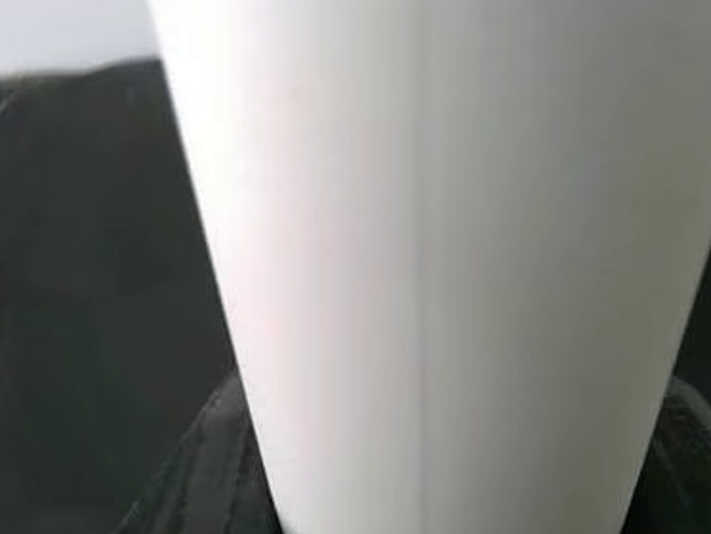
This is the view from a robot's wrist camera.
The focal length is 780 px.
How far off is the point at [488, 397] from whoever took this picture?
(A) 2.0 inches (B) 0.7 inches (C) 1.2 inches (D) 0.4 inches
(A) 2.0 inches

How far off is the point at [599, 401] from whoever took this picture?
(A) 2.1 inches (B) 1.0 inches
(A) 2.1 inches

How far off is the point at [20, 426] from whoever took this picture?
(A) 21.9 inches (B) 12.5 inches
(B) 12.5 inches

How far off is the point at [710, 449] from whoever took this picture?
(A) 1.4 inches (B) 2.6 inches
(B) 2.6 inches

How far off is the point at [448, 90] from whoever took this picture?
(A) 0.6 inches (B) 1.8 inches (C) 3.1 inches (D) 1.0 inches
(B) 1.8 inches

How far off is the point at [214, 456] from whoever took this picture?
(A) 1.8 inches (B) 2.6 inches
(B) 2.6 inches

